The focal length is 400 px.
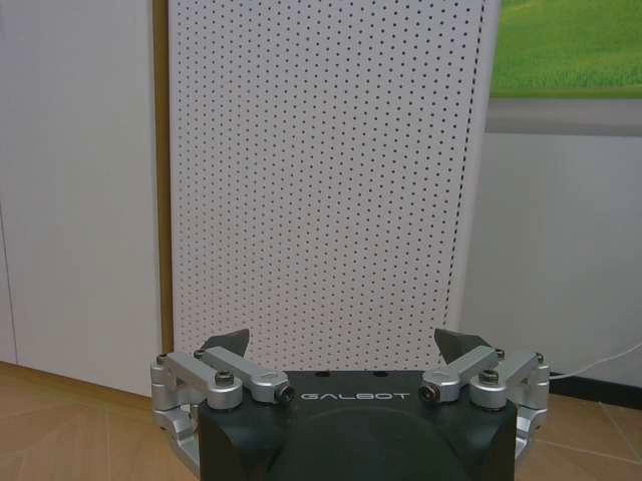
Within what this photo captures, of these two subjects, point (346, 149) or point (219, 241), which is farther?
point (219, 241)

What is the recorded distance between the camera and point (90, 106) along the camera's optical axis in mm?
739

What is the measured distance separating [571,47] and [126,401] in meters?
1.323

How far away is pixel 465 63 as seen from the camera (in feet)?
1.845

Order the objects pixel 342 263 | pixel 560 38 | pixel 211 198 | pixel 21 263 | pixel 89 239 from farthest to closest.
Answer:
pixel 560 38 > pixel 21 263 > pixel 89 239 > pixel 211 198 > pixel 342 263

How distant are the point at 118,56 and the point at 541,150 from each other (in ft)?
3.137

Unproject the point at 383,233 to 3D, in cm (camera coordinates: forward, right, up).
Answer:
(63.9, 10.0, 2.0)

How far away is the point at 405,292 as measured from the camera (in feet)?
2.123

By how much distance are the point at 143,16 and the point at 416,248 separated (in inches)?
24.05

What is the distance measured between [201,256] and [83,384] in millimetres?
494

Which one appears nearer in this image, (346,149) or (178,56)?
(346,149)

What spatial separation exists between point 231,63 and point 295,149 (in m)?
0.181

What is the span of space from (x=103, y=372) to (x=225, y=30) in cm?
73.8

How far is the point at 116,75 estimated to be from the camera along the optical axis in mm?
713

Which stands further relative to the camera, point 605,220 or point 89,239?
point 605,220

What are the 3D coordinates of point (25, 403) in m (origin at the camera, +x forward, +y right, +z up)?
(0.900, -0.677, -0.360)

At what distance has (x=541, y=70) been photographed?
0.945 meters

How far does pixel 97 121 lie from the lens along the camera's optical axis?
74.1 cm

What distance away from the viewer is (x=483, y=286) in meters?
1.076

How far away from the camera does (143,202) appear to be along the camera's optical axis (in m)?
0.748

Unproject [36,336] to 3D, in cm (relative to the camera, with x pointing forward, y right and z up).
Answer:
(88.8, -64.3, -20.3)

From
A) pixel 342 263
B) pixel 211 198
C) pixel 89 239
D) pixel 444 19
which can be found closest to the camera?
pixel 444 19

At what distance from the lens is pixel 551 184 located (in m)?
0.984
